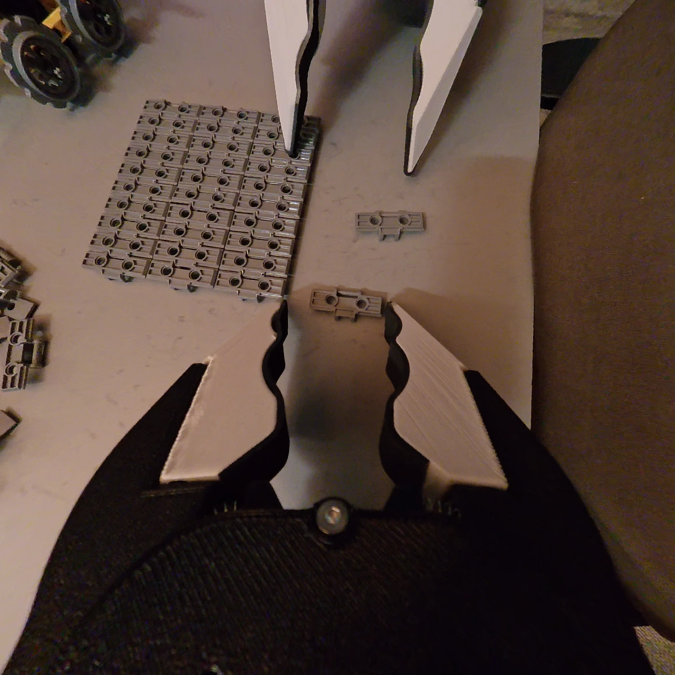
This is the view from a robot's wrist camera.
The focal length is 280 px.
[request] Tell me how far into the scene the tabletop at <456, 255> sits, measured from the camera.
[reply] approx. 6.3 in
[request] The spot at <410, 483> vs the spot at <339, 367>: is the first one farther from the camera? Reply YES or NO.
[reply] NO
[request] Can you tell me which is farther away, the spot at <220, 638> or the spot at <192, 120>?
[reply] the spot at <192, 120>
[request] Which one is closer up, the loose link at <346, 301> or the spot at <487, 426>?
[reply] the spot at <487, 426>
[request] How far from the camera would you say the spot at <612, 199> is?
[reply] approx. 5.5 in
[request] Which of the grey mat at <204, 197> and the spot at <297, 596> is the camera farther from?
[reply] the grey mat at <204, 197>
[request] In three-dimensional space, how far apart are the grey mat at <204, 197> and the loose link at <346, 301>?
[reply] approx. 4.1 in
